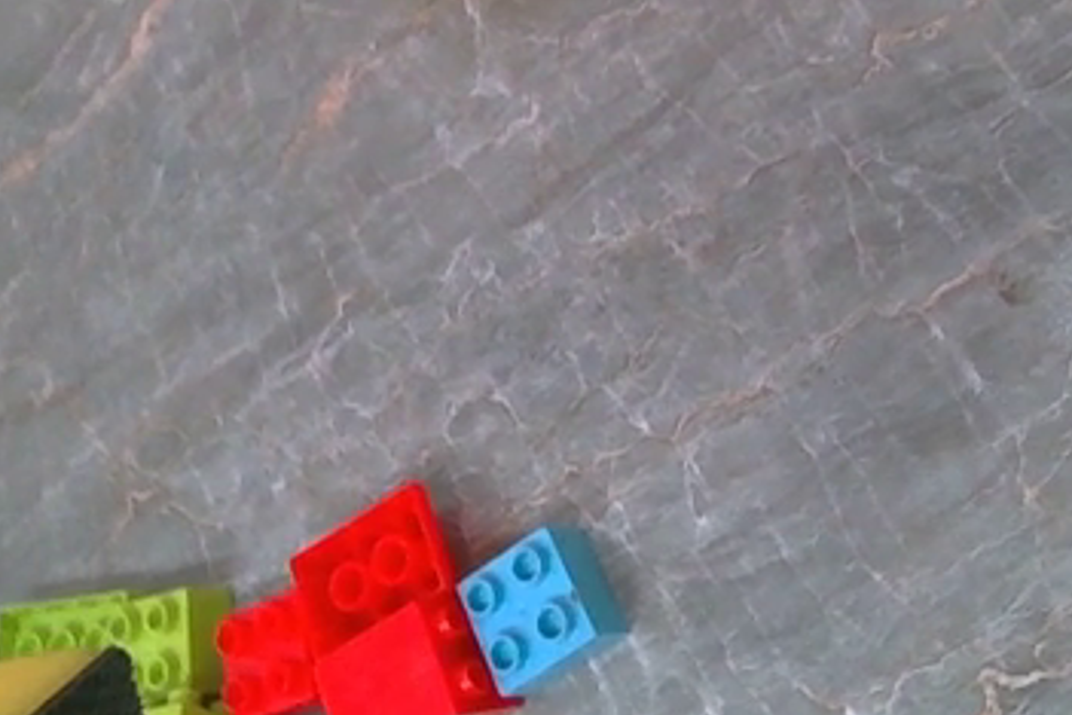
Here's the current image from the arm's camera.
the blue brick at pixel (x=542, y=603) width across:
3.7 cm.
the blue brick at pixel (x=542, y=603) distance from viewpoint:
30.5 cm.
